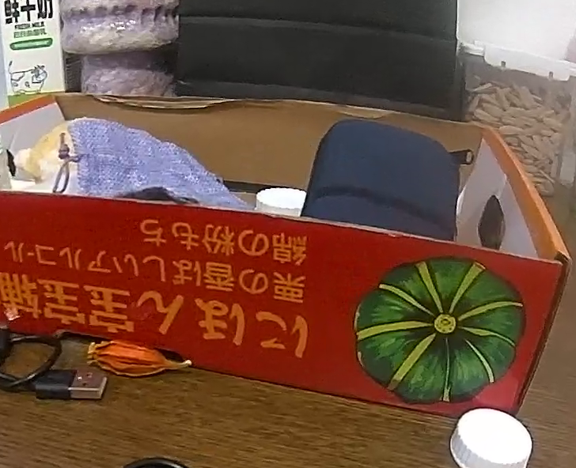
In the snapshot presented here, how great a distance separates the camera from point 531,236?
22.5 centimetres

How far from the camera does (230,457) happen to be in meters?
0.188

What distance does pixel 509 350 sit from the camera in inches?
7.78

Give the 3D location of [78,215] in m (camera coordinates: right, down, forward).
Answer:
(-0.077, -0.009, 0.211)

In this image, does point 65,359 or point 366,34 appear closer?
point 65,359

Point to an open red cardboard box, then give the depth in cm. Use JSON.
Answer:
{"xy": [187, 300], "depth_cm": 21.8}

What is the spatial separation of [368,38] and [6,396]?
42.8 cm

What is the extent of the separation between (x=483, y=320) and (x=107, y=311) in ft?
0.473

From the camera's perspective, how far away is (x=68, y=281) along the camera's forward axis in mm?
226

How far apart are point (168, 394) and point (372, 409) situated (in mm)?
79

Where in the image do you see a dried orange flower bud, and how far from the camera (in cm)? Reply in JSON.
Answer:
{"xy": [132, 359], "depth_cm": 22.2}

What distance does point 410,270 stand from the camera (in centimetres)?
19.4

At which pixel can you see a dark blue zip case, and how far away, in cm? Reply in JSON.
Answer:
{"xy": [381, 181], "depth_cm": 26.8}

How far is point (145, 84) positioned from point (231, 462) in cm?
48.9

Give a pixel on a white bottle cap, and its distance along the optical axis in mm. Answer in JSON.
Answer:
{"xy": [492, 446], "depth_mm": 189}

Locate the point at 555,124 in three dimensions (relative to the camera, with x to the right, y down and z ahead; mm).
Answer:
(244, -109, 494)

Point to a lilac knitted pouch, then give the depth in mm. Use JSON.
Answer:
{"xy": [140, 165], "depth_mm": 304}

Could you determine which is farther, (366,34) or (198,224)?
(366,34)

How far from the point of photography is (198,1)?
1.757 feet

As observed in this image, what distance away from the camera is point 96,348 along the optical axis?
225 mm

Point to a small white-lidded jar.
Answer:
(280, 201)

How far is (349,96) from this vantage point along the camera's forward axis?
53.2cm
